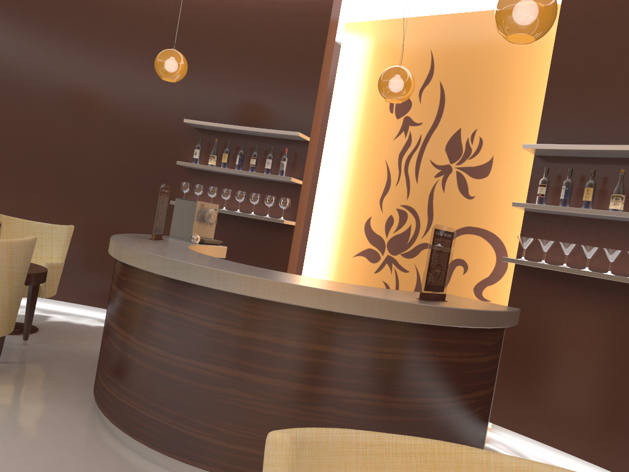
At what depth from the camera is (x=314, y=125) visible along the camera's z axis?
219 inches

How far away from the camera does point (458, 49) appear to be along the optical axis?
18.2 feet

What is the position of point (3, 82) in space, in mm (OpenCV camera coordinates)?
(-3408, -1689, 5979)

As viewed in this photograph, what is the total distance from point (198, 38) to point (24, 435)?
14.5 ft

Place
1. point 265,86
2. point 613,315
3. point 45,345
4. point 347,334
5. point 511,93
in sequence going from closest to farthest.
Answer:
point 347,334, point 613,315, point 45,345, point 511,93, point 265,86

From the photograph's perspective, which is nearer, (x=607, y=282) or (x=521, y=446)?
(x=607, y=282)

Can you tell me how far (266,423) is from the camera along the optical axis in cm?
269

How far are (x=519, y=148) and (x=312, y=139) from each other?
2013 millimetres

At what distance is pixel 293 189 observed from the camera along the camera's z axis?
5.57 meters

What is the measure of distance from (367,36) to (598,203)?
335cm

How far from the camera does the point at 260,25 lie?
5791 mm

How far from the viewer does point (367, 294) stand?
2.71m

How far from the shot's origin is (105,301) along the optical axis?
19.9 ft

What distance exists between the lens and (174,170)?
5.98 metres

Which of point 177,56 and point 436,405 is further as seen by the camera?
point 177,56

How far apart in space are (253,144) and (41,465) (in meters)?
3.79

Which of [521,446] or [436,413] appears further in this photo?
[521,446]

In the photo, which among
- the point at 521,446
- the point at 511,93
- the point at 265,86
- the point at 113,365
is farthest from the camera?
the point at 265,86

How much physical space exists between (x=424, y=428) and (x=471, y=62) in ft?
12.8

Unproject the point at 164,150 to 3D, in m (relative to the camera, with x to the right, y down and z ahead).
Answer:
(-1.65, -0.94, 6.00)

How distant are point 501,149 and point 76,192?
453 centimetres

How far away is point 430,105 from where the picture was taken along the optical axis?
18.6 ft

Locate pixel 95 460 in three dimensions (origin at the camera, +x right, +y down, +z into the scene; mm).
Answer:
(-1137, 1166, 2829)
